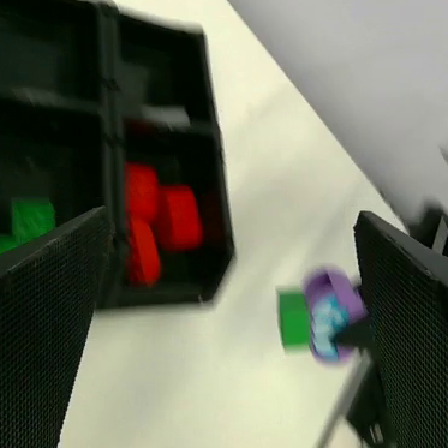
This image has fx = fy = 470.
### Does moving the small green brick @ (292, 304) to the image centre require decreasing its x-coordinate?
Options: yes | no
yes

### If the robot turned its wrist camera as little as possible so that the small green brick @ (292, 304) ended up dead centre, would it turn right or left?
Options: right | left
right

